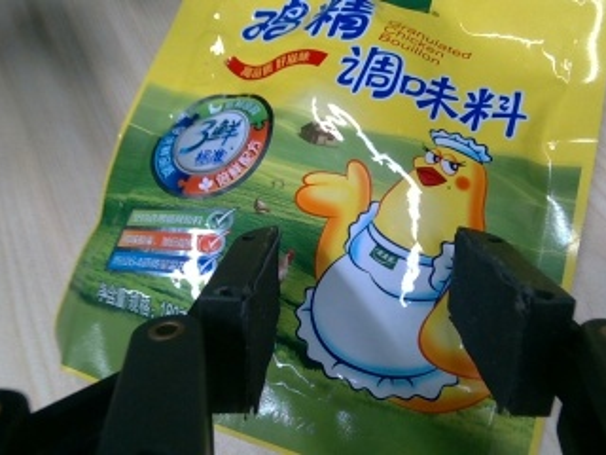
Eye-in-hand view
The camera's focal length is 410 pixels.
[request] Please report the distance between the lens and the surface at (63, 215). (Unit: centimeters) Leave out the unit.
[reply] 16.3
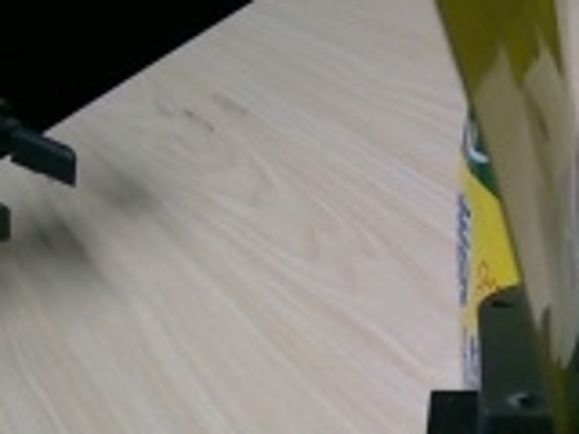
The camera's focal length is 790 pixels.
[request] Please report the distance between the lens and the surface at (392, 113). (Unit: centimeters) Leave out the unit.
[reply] 51.8
